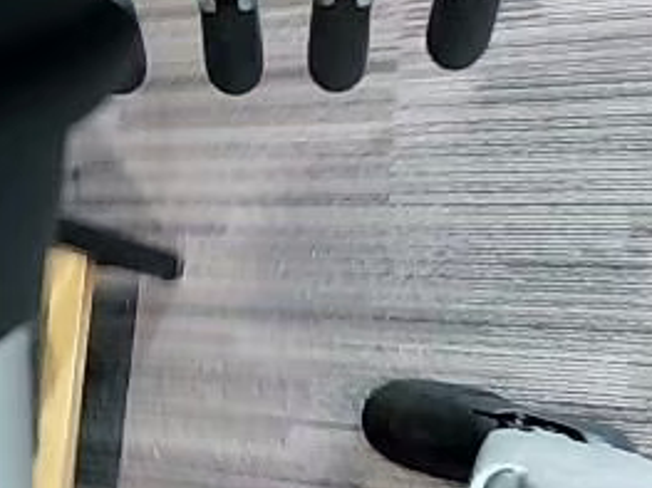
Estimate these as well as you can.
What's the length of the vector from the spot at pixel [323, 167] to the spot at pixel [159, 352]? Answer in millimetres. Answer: roughly 209 millimetres
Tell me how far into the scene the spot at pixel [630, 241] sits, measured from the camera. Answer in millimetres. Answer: roughly 589 millimetres
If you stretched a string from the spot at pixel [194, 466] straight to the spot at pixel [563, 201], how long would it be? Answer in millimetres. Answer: roughly 349 millimetres
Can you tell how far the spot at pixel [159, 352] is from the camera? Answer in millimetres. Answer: roughly 651 millimetres
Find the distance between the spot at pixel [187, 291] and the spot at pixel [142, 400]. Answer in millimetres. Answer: roughly 100 millimetres
